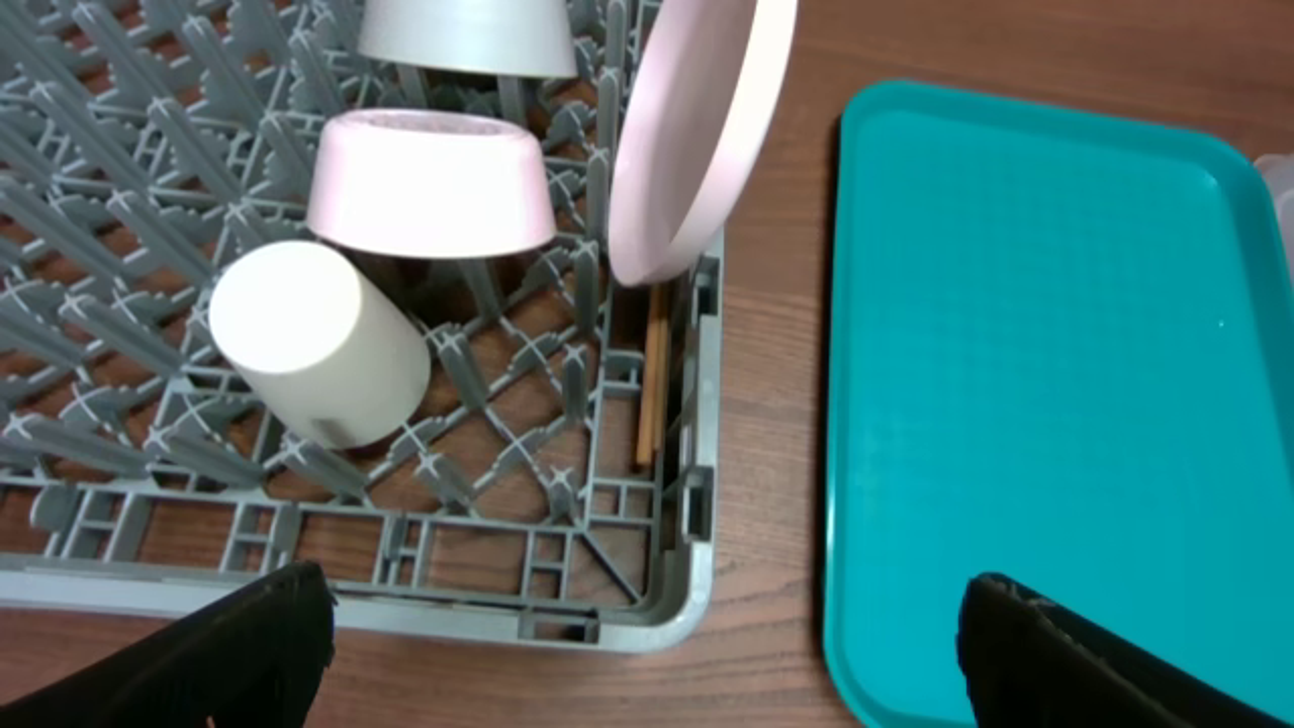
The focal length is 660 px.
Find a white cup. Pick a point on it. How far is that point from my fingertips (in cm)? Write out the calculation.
Where the fingertips would meet: pixel (642, 599), depth ~ 9.5 cm
White cup: pixel (326, 350), depth ~ 24.9 cm
Ahead = object depth - fingertip depth = 24.9 - 9.5 = 15.4 cm
Right of the fingertips ~ -12.2 cm
Down from the fingertips ~ -4.0 cm
Total distance = sqrt(ahead**2 + right**2 + down**2) = sqrt(15.4**2 + (-12.2)**2 + (-4.0)**2) = 20.0 cm
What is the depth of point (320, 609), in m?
0.092
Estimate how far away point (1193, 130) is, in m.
0.460
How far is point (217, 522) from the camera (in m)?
0.326
